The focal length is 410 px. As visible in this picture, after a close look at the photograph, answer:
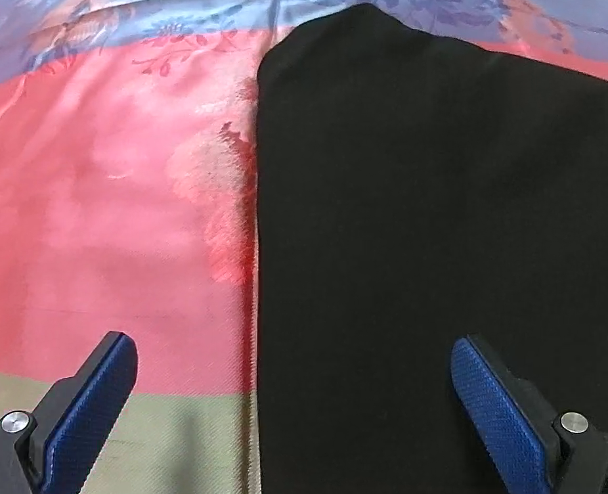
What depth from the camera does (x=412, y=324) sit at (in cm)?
14.9

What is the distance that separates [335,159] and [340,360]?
0.288 feet

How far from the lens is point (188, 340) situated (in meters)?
0.166

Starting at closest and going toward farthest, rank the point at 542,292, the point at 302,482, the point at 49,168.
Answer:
1. the point at 302,482
2. the point at 542,292
3. the point at 49,168

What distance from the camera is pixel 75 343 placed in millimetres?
168

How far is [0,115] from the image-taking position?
0.807 ft

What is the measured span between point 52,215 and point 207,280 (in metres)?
0.108

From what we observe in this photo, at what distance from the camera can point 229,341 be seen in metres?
0.166

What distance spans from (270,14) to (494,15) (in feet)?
0.667

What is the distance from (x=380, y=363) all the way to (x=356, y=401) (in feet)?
0.054

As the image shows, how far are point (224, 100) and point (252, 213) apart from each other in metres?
0.088

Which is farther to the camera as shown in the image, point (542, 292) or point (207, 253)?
point (207, 253)

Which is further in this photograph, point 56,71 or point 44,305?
point 56,71

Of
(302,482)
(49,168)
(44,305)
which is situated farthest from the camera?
(49,168)

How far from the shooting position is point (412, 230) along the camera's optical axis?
0.164 m

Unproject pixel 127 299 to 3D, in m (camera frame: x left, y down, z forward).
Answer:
(0.083, 0.026, 0.178)

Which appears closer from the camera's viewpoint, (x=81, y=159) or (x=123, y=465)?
(x=123, y=465)

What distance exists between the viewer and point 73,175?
0.703 feet

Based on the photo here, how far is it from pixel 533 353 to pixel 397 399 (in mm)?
59

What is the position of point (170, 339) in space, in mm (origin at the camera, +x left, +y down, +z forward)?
(58, 41, 166)

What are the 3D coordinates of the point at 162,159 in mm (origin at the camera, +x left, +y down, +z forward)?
(80, -49, 215)

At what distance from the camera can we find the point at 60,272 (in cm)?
18.6

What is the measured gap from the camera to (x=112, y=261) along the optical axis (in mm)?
187
